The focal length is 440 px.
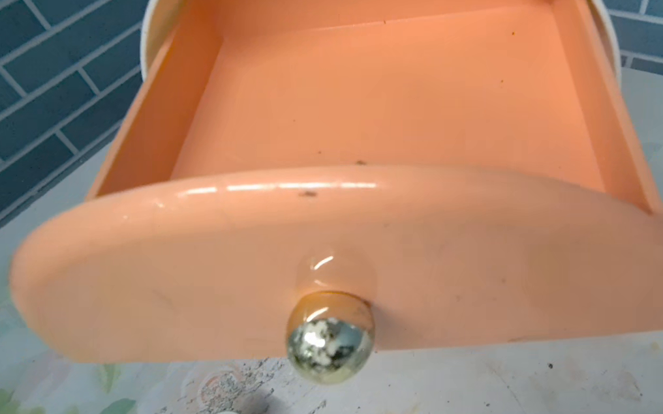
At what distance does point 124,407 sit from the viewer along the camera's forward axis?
363 millimetres

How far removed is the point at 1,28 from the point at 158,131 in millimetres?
461

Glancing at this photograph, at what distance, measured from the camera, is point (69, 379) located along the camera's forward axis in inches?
15.47

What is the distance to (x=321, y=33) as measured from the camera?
0.23 m

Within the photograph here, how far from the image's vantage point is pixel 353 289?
10.8 cm

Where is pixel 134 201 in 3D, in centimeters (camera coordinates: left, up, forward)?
(3.8, 0.1, 10.1)

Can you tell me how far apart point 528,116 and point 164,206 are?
0.14m

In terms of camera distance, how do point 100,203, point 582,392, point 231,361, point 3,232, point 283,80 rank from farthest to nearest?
point 3,232
point 231,361
point 582,392
point 283,80
point 100,203

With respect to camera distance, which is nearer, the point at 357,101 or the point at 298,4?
the point at 357,101

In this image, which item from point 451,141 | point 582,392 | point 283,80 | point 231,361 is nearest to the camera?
point 451,141

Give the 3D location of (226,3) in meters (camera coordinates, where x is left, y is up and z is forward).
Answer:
(0.047, 0.091, 0.230)

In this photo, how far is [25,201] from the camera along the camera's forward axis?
0.62m

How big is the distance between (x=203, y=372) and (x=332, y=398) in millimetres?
105

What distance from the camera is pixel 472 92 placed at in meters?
0.18

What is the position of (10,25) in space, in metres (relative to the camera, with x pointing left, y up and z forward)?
(0.324, 0.178, 0.554)

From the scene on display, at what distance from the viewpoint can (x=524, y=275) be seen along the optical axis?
0.10 metres

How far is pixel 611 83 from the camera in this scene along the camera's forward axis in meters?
0.14

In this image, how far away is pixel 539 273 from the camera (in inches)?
3.76

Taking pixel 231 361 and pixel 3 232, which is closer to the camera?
pixel 231 361

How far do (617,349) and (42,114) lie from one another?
0.65 meters

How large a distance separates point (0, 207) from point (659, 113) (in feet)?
2.41

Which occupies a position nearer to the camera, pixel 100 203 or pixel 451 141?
pixel 100 203

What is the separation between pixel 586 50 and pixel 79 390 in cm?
41.0
